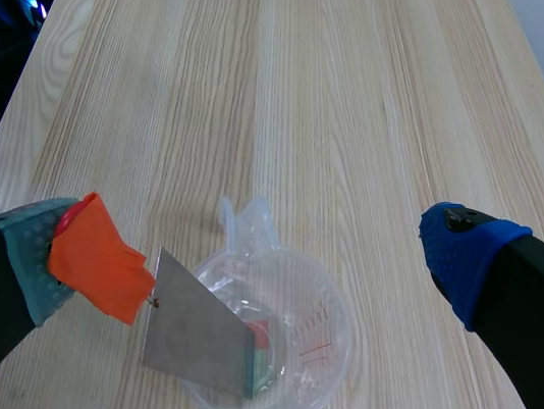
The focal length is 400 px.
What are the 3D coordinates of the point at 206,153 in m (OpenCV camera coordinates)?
(-0.057, -0.044, 0.350)

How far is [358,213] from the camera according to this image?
349 millimetres

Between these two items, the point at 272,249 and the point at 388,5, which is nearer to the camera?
the point at 272,249

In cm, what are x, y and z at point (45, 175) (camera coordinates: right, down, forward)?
(-17.3, -2.2, 31.2)

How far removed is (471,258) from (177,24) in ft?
1.353

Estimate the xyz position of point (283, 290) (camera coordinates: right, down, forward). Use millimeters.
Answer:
(8, 57, 264)

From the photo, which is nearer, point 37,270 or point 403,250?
point 37,270

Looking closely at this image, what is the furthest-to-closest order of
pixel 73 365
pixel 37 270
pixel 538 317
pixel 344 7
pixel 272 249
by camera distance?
pixel 344 7 → pixel 73 365 → pixel 272 249 → pixel 37 270 → pixel 538 317

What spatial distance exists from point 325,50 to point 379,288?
0.275 meters

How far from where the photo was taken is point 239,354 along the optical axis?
249mm

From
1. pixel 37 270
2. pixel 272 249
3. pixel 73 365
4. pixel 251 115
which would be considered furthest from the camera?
pixel 251 115

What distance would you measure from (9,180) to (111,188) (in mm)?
72

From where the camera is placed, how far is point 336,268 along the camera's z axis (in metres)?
0.319

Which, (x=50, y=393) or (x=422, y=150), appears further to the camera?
(x=422, y=150)

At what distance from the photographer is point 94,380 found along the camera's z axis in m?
0.252

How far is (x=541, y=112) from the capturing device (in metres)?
0.470

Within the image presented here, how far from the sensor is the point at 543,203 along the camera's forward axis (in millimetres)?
397

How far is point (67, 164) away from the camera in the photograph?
0.321 metres

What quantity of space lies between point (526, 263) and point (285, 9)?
46.2 cm

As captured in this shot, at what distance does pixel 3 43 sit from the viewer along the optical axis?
985mm

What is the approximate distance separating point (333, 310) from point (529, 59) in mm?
504

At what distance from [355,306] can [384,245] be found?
6.3cm

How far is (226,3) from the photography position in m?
0.452
